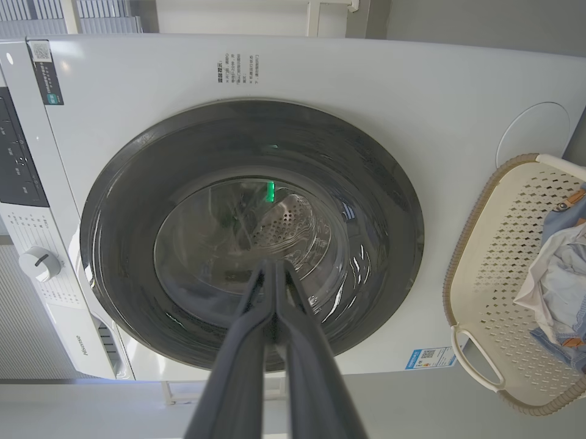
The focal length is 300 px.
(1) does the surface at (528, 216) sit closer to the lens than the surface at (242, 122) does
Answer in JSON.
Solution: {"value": false}
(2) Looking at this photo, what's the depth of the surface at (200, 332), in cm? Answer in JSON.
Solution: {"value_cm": 48.6}
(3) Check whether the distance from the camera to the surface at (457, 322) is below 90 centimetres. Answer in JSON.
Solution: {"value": true}
